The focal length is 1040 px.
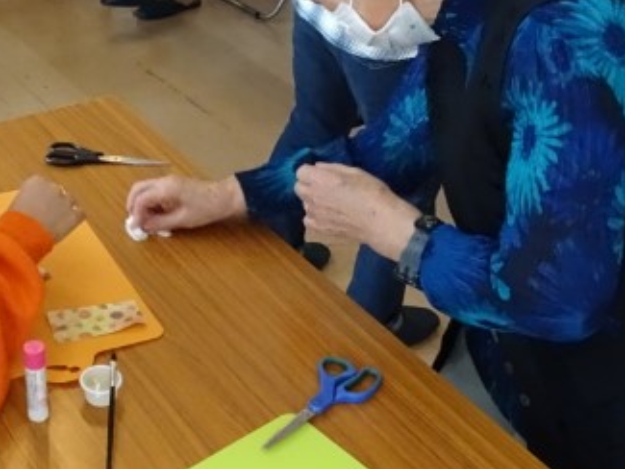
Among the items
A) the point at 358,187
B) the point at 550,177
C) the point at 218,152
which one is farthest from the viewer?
the point at 218,152

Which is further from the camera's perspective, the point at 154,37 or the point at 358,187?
the point at 154,37

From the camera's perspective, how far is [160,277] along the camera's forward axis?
1274 millimetres

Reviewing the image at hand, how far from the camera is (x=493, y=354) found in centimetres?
140

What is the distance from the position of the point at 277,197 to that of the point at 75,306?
0.32 metres

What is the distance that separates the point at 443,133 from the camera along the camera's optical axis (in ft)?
4.10

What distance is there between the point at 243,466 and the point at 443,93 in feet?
1.61

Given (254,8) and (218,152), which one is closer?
(218,152)

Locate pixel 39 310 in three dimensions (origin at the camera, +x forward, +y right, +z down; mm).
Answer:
(1184, -318, 90)

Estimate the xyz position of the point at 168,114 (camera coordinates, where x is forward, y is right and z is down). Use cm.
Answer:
(324, -45, -38)

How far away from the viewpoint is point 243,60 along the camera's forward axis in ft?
11.9

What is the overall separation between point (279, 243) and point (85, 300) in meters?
0.28

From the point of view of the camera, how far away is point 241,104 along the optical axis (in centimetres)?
334

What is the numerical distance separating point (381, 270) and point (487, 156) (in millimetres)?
984

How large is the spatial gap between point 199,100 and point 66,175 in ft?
6.34

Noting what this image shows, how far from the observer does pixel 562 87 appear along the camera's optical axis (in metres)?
1.04

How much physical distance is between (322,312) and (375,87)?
0.87 m

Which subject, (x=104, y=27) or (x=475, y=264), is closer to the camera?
(x=475, y=264)

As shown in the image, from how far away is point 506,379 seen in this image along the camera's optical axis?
4.49 ft

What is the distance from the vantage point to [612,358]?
124cm

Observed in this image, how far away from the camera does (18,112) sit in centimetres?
313

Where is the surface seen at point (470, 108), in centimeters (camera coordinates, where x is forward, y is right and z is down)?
(116, 17, -14)

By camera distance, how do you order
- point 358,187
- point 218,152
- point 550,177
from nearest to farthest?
point 550,177, point 358,187, point 218,152
